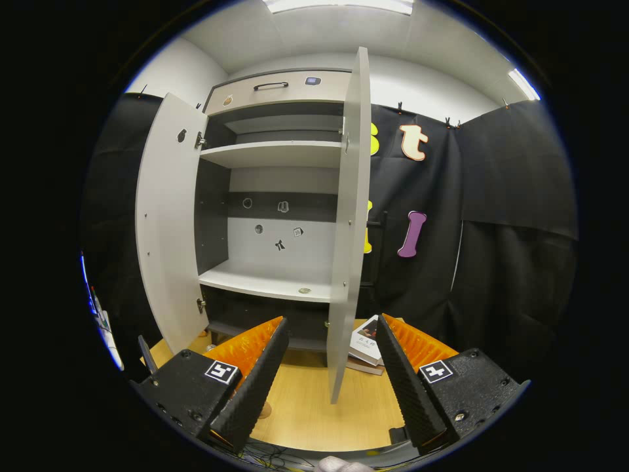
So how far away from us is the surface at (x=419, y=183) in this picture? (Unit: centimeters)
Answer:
Looks like 96.9 centimeters.
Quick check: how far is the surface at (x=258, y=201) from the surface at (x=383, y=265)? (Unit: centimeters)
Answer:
Approximately 75.9 centimeters.
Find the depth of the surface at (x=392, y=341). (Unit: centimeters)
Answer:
Close to 9.8 centimeters.
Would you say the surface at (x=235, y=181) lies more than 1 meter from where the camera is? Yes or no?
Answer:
no
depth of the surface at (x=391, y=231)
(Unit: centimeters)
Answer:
Estimated at 102.5 centimeters.
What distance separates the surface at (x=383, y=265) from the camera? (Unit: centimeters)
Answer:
Close to 106.0 centimeters.
